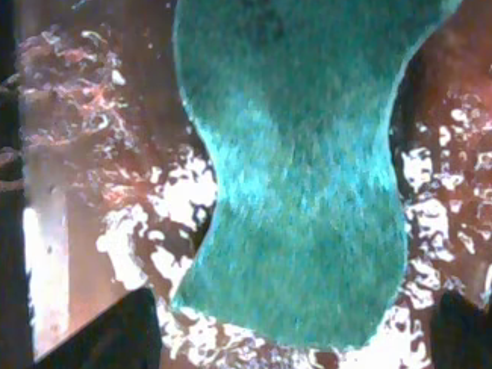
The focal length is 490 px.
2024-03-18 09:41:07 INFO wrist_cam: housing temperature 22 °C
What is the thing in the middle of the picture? A green sponge with curved sides
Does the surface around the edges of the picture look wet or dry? It looks wet, with shiny highlights and what seem to be bubbles or droplets.
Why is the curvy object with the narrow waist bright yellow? It isn't yellow; it's a teal green.
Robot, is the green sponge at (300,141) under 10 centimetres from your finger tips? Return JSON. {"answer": true}
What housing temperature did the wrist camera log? The log gives a housing temperature of 22 °C.
